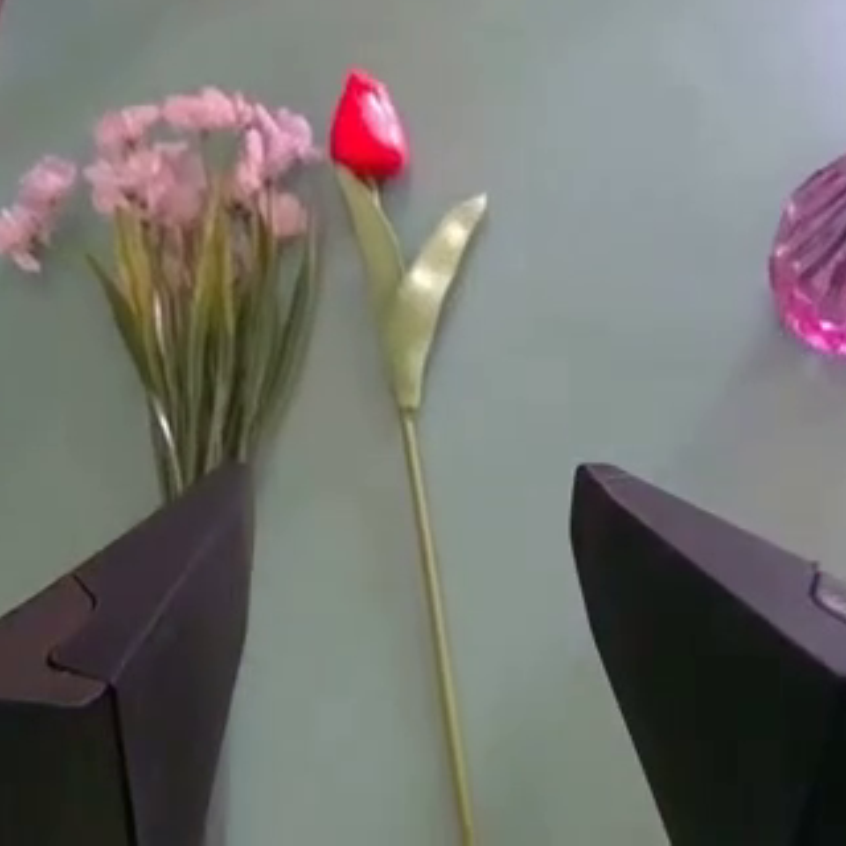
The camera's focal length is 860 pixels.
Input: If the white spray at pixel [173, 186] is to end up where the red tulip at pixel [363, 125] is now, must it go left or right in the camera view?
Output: right
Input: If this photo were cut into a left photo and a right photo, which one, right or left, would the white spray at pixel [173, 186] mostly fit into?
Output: left
